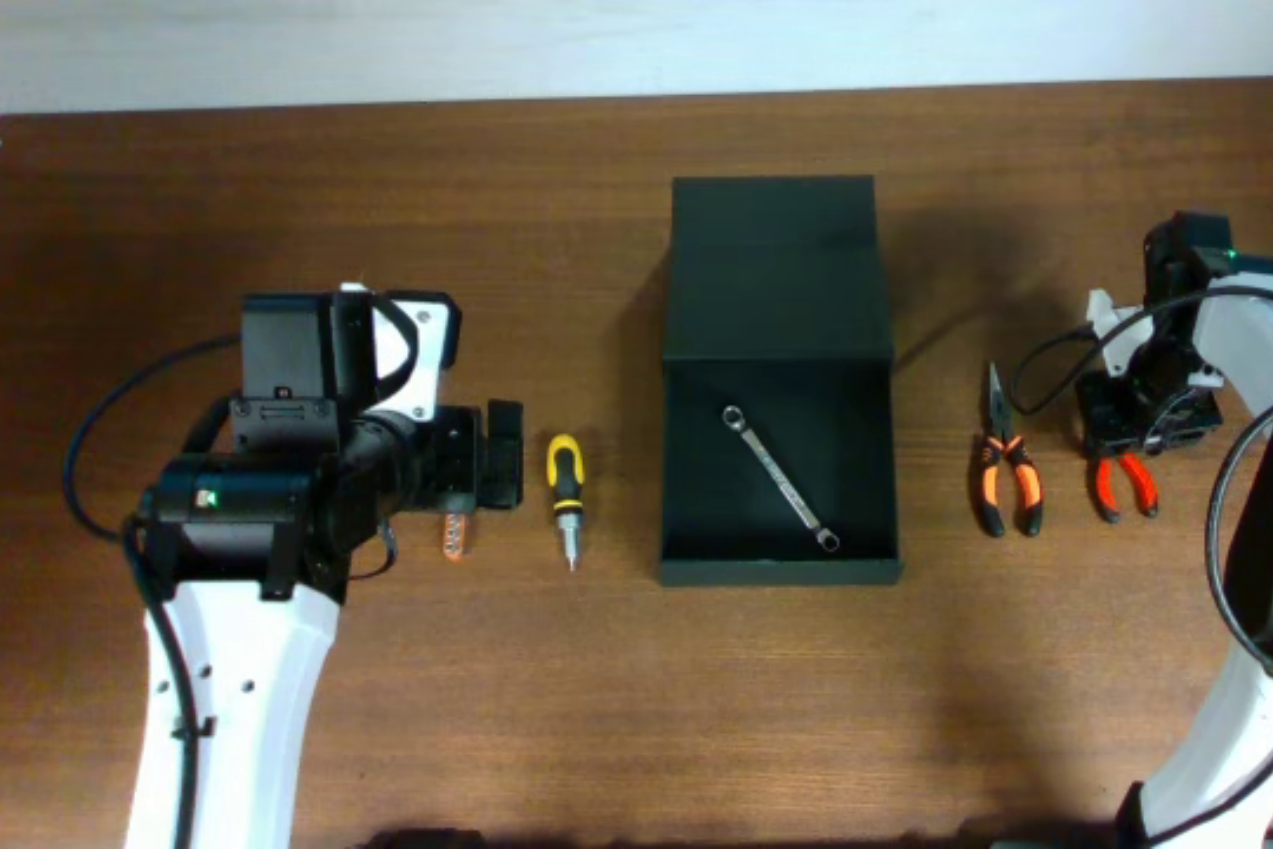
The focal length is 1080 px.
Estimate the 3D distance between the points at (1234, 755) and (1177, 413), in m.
0.302
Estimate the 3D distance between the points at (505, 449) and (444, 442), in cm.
3.7
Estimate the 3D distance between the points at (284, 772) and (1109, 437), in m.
0.644
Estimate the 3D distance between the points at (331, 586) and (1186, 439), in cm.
67.6
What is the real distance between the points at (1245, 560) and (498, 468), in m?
0.419
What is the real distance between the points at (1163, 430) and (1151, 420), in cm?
1.9
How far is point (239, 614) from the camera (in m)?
0.436
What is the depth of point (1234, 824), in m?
0.632
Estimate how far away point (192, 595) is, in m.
0.439
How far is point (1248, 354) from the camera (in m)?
0.633
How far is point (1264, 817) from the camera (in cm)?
62.7
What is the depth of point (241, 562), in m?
0.443
